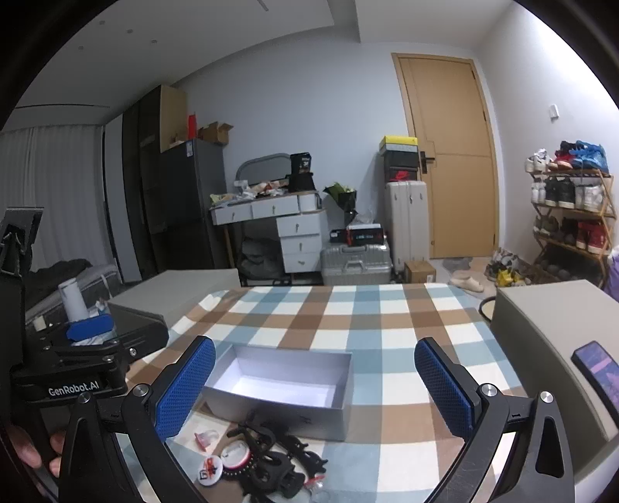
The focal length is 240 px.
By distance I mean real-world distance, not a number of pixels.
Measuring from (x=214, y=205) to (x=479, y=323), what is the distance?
2.12m

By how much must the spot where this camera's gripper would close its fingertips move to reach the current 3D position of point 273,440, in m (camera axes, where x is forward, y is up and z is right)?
(0.067, -0.139, -0.045)

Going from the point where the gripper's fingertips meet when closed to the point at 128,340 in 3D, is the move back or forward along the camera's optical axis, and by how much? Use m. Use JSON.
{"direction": "back", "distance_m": 0.022}

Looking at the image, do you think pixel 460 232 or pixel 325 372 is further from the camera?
pixel 460 232

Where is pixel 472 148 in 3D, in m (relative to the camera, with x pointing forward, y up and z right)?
(1.705, 1.151, 1.485)

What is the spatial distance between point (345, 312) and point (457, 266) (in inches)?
69.66

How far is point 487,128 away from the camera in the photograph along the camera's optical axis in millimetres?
1581

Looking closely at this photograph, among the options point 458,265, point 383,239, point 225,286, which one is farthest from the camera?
point 458,265

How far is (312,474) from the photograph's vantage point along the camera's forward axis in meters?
0.18

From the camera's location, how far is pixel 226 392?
23.7 cm

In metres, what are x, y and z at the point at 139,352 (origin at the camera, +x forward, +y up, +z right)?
(0.110, -0.051, -0.108)

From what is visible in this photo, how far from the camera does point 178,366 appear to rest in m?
0.08

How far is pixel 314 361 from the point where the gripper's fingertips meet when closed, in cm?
20.2

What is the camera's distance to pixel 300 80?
1.82 metres

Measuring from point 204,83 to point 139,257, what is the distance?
89.06 inches

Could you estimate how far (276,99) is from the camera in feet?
6.31

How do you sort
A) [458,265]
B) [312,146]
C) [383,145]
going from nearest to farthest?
1. [383,145]
2. [458,265]
3. [312,146]

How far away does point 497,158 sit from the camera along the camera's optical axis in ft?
5.40

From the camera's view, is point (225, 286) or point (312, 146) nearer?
point (225, 286)

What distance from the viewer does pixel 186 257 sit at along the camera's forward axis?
2.12 m

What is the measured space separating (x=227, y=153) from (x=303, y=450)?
8.556ft

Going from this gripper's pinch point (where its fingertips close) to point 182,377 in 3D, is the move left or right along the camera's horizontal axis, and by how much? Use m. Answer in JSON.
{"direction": "left", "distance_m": 0.054}

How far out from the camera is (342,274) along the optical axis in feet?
5.24

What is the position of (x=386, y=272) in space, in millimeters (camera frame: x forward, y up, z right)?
(1541, -23, 466)

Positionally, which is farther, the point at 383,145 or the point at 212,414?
the point at 383,145

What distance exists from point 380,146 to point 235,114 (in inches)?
60.71

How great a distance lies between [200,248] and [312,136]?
148.3 centimetres
